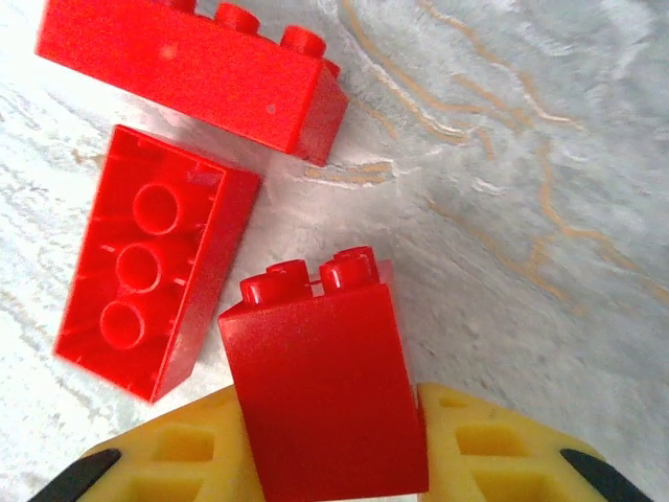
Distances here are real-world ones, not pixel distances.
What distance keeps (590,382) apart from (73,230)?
0.157m

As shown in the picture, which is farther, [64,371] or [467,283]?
[64,371]

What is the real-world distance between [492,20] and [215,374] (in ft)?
0.406

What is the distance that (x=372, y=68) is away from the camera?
10.6 cm

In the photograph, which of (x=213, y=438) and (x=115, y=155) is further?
(x=115, y=155)

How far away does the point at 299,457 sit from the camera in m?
0.074

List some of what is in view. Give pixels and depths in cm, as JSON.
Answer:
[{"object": "long red brick", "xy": [189, 73], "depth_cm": 8.3}, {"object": "upturned red brick", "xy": [158, 263], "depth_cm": 10.0}]

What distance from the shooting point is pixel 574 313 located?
0.338 ft

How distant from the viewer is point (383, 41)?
0.105m

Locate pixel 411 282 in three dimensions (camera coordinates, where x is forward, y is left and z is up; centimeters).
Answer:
(11.0, -2.0, -0.8)

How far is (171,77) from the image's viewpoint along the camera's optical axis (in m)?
0.084

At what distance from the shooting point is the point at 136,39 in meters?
0.084

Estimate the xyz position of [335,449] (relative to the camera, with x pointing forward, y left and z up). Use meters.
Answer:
(0.073, 0.000, -0.035)

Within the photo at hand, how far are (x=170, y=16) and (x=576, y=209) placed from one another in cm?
10.2

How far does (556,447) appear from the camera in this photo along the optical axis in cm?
6.3

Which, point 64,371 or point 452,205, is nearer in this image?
point 452,205

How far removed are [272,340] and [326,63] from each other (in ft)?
0.215

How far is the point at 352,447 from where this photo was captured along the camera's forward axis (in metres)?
0.072
